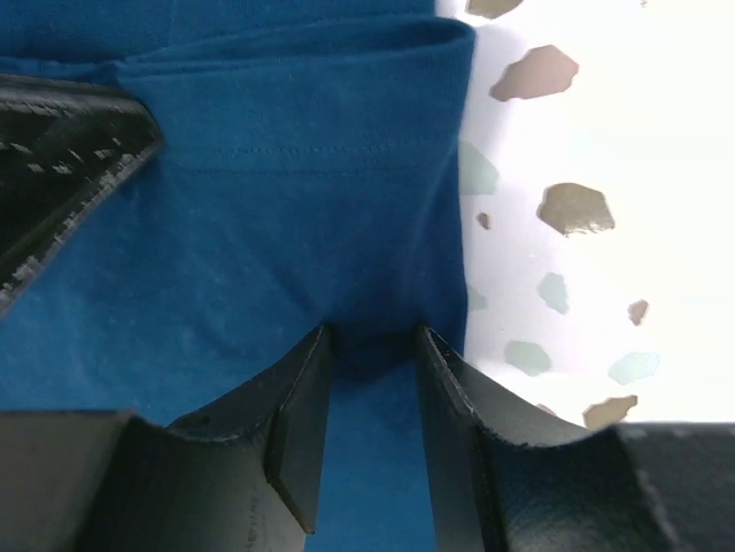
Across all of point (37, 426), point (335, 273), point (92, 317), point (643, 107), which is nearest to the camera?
point (37, 426)

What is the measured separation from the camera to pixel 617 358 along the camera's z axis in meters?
0.14

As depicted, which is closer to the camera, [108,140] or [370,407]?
[108,140]

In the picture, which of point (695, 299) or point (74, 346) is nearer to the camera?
point (695, 299)

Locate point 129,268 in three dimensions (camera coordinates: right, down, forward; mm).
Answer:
(-85, -5, 154)

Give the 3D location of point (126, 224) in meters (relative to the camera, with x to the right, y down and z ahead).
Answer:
(-0.082, -0.019, 0.147)

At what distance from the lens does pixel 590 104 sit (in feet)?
0.37

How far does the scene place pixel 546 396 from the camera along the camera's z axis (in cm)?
15.2

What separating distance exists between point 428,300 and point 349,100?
62mm

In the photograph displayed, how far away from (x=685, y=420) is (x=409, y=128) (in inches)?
4.95

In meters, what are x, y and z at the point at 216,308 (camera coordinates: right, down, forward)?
(-0.054, 0.009, 0.153)

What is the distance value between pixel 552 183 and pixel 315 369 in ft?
0.26

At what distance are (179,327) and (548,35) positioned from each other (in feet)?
0.47

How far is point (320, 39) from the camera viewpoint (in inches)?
4.44

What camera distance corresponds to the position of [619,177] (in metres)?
0.12

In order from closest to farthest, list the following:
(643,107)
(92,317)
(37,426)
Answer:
1. (37,426)
2. (643,107)
3. (92,317)

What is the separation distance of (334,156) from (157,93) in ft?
0.17

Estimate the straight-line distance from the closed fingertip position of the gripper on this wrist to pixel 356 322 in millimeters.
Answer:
10

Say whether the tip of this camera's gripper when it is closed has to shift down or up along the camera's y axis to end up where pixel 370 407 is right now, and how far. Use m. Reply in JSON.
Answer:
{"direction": "down", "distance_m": 0.025}

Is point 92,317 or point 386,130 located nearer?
point 386,130

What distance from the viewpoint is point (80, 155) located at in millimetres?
109

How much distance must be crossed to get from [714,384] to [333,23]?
150 millimetres

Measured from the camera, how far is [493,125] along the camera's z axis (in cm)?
12.0

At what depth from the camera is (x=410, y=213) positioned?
0.414ft

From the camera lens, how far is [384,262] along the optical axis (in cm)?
13.3

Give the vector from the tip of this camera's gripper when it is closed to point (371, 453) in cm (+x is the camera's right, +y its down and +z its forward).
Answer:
(0.0, 4.3, 1.1)

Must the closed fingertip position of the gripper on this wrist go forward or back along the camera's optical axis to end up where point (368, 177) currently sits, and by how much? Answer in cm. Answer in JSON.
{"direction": "back", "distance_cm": 2.7}
